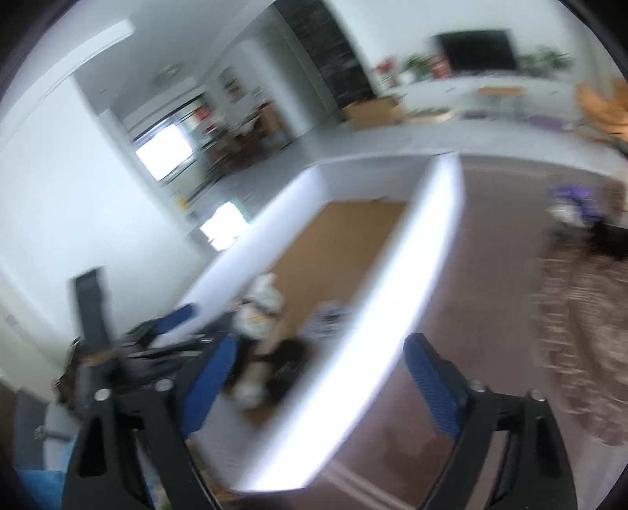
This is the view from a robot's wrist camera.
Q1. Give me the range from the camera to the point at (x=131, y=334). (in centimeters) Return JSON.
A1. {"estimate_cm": 18.4}

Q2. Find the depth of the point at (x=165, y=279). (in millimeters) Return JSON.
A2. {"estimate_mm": 2065}

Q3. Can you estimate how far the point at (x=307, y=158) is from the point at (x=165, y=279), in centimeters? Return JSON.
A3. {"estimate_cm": 202.8}

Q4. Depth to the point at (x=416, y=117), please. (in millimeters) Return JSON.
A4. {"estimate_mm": 2185}

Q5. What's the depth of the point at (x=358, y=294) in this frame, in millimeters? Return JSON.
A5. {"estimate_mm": 318}

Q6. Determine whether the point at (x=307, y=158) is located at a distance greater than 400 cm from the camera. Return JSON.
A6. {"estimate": false}

